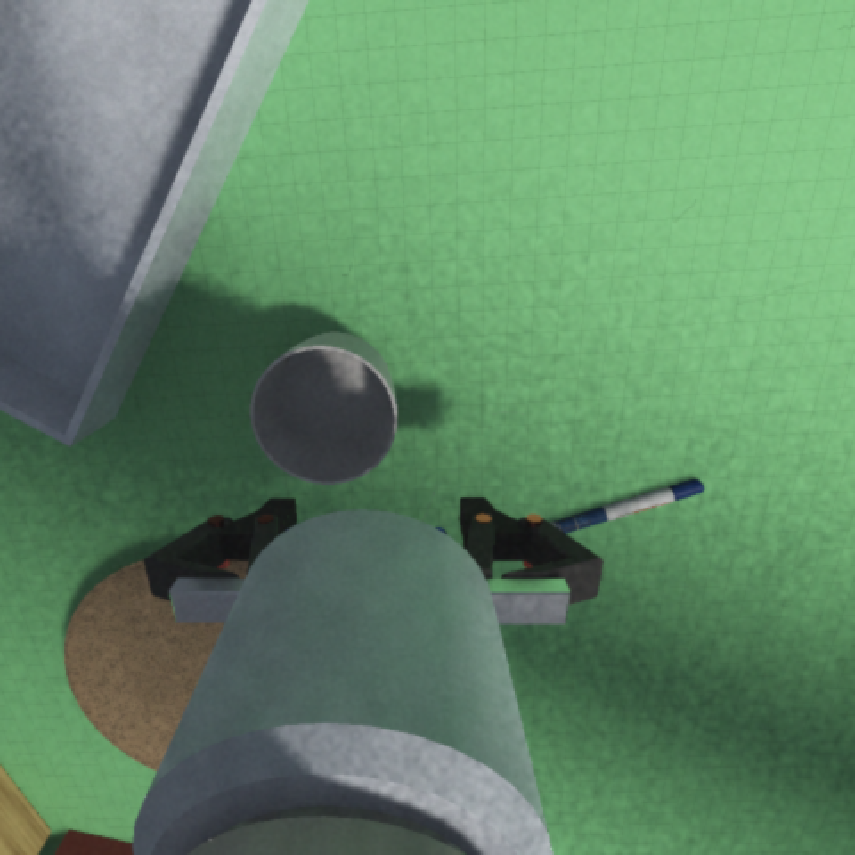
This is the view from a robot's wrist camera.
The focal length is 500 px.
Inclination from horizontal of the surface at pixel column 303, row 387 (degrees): 0
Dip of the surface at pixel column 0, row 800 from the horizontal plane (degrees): 90
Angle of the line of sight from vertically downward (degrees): 21
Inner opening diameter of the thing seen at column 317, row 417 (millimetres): 52
